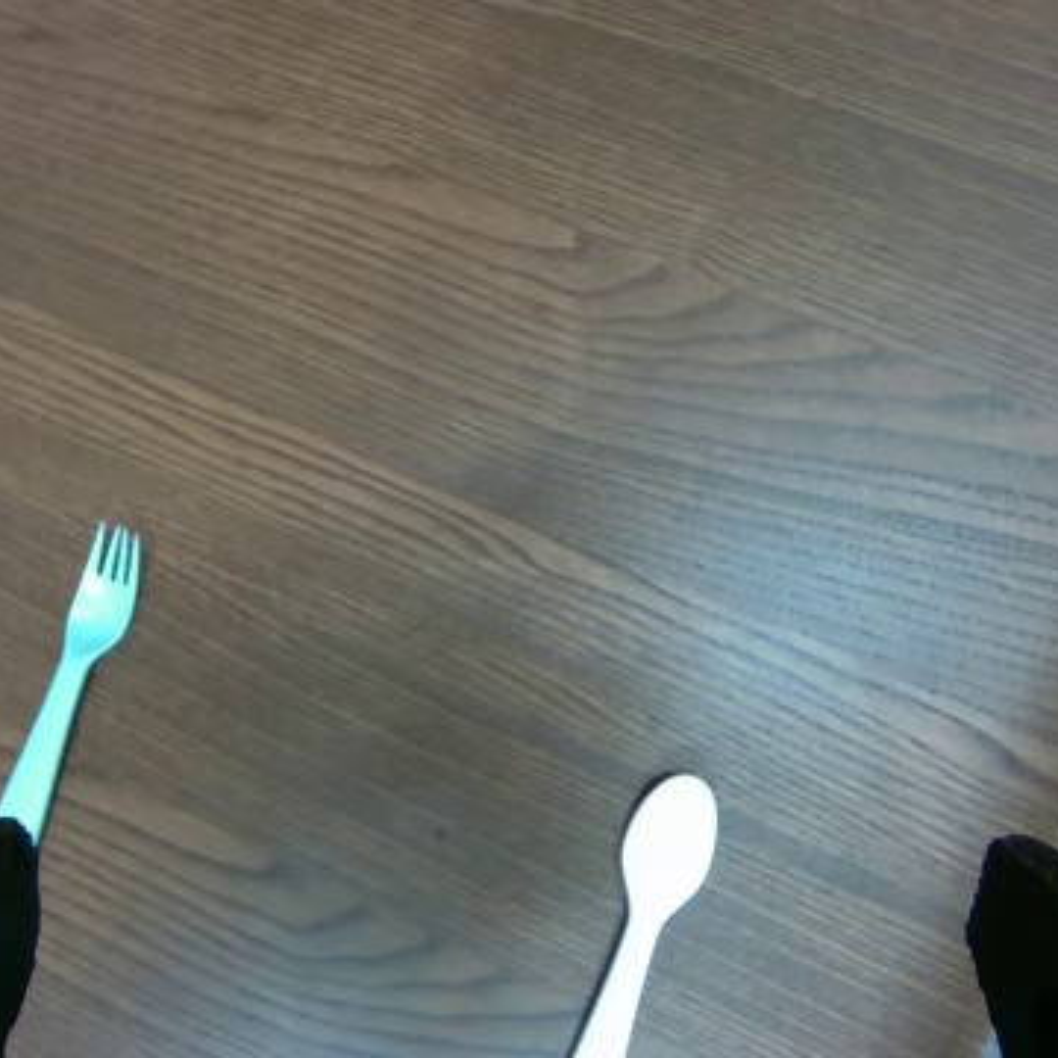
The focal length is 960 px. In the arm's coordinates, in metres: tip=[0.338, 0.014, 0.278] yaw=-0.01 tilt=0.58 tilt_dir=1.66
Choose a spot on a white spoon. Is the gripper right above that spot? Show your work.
White spoon: at (671, 836)
Going straight down, the gripper lands at: (556, 703)
Offset right in the picture ≈ 0.044 m
Offset up in the picture ≈ -0.049 m
Picture right, in the arm's axes = (cos(yaw), sin(yaw)) = (cos(-0.01), sin(-0.01)) = (1.000, -0.010)
Picture up, in the arm's axes = (-sin(yaw), cos(yaw)) = (0.010, 1.000)
Move = offset right · picture right + offset up · picture up = 0.044 · (1.000, -0.010) + (-0.049) · (0.010, 1.000) = (0.044, -0.049) m
Target = tip + move = (0.338, 0.014) + (0.044, -0.049) = (0.382, -0.035) m
Distance to move = √(0.044² + (-0.049)²) = 0.066 m
Lined up (within 0.02 m)? 0.066 ≥ 0.02, so no
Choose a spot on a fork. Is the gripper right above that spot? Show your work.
Fork: at (110, 577)
Going straight down, the gripper lands at: (556, 703)
Offset right in the picture ≈ -0.182 m
Offset up in the picture ≈ 0.048 m
Picture right, in the arm's axes = (cos(yaw), sin(yaw)) = (cos(-0.01), sin(-0.01)) = (1.000, -0.010)
Picture up, in the arm's axes = (-sin(yaw), cos(yaw)) = (0.010, 1.000)
Move = offset right · picture right + offset up · picture up = -0.182 · (1.000, -0.010) + 0.048 · (0.010, 1.000) = (-0.182, 0.050) m
Target = tip + move = (0.338, 0.014) + (-0.182, 0.050) = (0.156, 0.064) m
Distance to move = √((-0.182)² + 0.050²) = 0.189 m
Lined up (within 0.02 m)? 0.189 ≥ 0.02, so no
